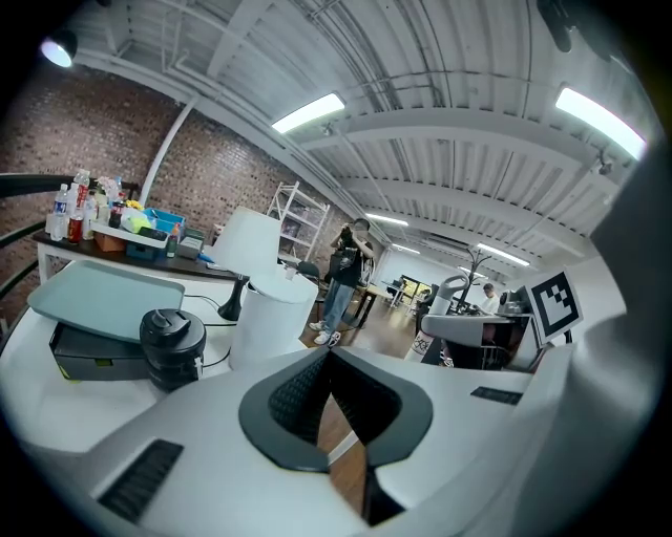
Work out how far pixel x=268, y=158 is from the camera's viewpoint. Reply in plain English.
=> 258 cm or so.
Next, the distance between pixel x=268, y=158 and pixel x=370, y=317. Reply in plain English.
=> Best guess: 392 cm.
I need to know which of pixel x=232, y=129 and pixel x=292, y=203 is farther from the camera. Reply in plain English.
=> The more distant is pixel x=292, y=203.
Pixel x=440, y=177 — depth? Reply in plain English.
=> Maybe 225 cm.
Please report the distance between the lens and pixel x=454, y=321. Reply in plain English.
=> It's 14 cm away.
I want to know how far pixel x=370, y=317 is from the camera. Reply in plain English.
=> 340 cm.
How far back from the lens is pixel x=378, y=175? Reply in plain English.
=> It's 314 cm away.
